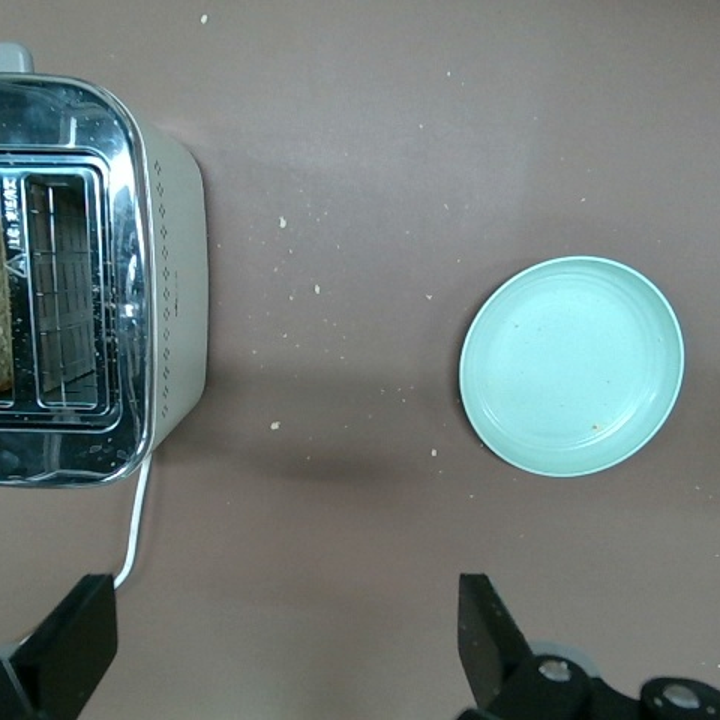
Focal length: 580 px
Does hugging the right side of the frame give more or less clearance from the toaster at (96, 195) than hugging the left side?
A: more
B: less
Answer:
A
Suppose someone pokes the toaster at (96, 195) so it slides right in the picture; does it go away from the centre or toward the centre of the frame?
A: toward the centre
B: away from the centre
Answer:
A
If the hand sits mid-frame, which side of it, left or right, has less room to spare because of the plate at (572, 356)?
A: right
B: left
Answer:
A
